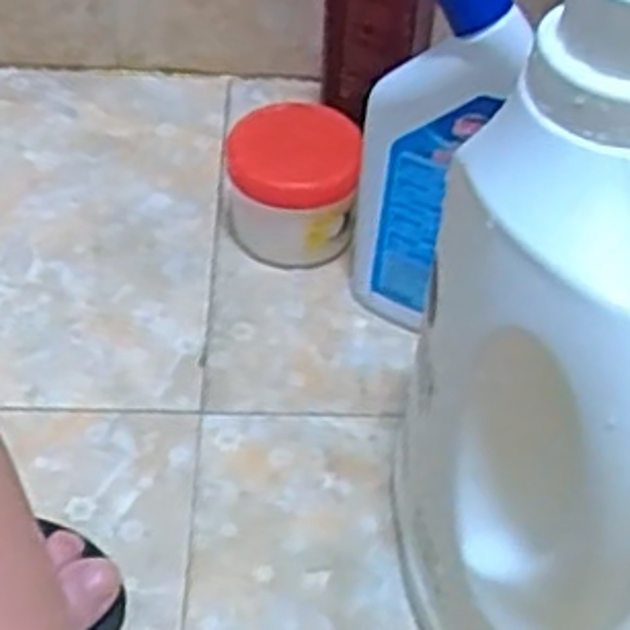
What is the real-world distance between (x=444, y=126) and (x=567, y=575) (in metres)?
0.241

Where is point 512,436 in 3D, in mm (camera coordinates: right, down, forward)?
(74, 45, 431)

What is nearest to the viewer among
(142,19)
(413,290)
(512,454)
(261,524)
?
(512,454)

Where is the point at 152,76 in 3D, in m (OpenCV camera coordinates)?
(-0.116, -0.170, 0.818)

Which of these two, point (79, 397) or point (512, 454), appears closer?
point (512, 454)

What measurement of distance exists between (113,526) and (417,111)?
0.254 metres

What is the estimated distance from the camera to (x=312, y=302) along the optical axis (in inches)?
26.76

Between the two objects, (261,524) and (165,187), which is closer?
(261,524)

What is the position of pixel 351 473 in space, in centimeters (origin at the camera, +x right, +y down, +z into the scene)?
(1.9, 8.1, 60.1)

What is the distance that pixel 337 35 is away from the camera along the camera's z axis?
2.368 feet

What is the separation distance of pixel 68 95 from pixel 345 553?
400mm

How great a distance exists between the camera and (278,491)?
0.590m

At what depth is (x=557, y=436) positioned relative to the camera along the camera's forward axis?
0.403 metres

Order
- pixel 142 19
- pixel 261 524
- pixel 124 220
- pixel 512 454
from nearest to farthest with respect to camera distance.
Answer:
pixel 512 454 → pixel 261 524 → pixel 124 220 → pixel 142 19

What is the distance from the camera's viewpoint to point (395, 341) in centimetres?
66.6

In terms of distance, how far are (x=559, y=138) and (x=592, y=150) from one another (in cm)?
1.1

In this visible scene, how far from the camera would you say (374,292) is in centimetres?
66.6

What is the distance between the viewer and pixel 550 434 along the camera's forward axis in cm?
40.7

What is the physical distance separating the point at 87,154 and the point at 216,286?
0.487 ft

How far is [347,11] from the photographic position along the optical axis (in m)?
0.701

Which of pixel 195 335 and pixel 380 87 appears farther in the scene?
pixel 195 335

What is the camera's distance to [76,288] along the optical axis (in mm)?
684

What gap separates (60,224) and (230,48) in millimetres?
188
